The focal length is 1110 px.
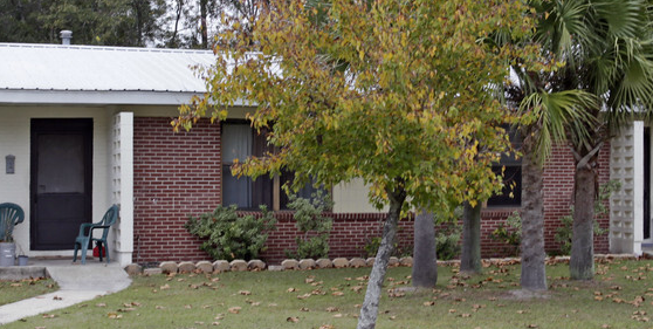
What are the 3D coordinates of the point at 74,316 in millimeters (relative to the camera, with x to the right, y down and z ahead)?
(-2643, 1593, 11671)

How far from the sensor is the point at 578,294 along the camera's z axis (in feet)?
44.9

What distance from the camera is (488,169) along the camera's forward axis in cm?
836

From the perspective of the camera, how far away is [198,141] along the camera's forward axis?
16971 mm

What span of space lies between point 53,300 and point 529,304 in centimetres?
555

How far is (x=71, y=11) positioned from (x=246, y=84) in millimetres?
24680

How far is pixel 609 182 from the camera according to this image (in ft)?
62.0

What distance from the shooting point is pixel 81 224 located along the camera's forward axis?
57.3ft

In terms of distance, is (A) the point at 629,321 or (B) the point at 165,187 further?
(B) the point at 165,187

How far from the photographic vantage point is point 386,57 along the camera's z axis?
25.0 ft

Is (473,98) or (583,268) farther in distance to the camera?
(583,268)

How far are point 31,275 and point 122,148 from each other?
2.20m

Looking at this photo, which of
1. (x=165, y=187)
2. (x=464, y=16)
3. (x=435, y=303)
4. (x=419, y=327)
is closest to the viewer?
(x=464, y=16)

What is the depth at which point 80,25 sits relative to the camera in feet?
106

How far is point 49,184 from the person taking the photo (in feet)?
56.7

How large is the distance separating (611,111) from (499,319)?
142 inches

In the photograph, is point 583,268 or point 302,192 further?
point 302,192

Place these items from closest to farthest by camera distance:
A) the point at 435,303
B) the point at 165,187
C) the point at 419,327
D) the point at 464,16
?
the point at 464,16 → the point at 419,327 → the point at 435,303 → the point at 165,187

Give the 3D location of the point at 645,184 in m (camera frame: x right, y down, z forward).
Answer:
(5.91, 0.37, 20.54)

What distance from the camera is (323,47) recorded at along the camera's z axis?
8.11 meters

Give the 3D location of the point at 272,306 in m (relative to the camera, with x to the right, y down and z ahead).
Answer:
(-0.62, 1.60, 12.61)

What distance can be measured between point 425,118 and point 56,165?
11041mm

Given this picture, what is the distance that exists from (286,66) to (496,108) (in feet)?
5.47
